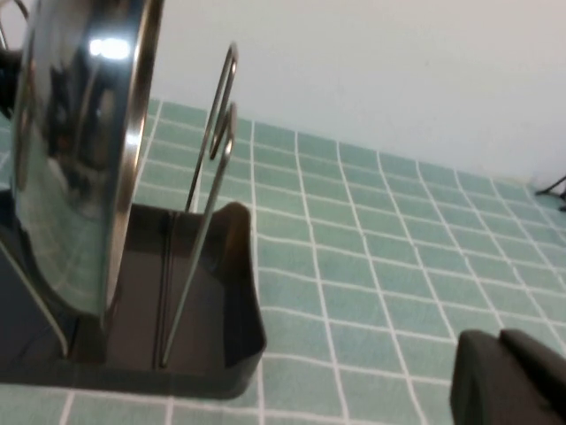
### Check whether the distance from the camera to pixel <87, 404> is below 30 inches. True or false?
true

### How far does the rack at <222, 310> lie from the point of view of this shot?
14.8 inches

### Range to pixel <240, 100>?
24.9 inches

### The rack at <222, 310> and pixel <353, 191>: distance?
10.3 inches

